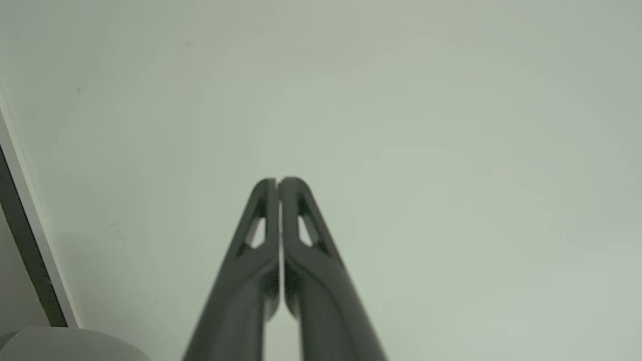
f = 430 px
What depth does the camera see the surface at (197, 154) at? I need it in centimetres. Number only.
69.4

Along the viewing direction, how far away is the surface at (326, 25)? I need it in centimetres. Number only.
59.7

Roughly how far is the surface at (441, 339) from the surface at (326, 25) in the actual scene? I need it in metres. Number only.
0.730

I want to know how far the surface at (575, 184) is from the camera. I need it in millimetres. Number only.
768

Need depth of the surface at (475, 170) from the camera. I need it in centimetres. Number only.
74.2

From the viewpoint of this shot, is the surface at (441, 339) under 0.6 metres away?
No

